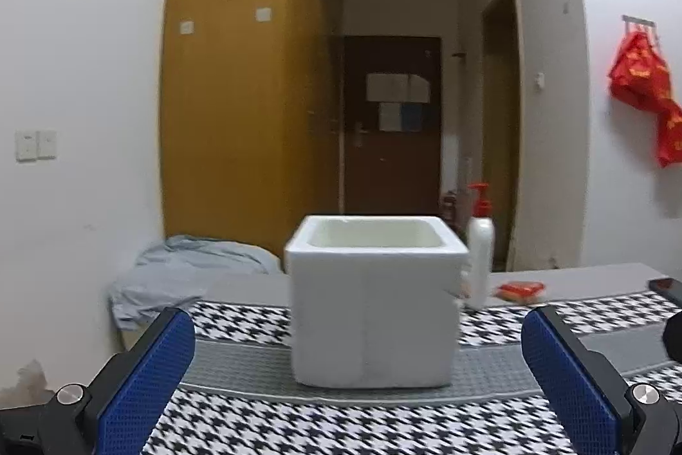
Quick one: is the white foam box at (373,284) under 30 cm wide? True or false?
true
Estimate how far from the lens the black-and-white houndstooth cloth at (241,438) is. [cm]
31.1
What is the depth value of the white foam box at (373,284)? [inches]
15.0
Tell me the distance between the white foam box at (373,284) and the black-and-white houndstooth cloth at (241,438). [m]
0.201
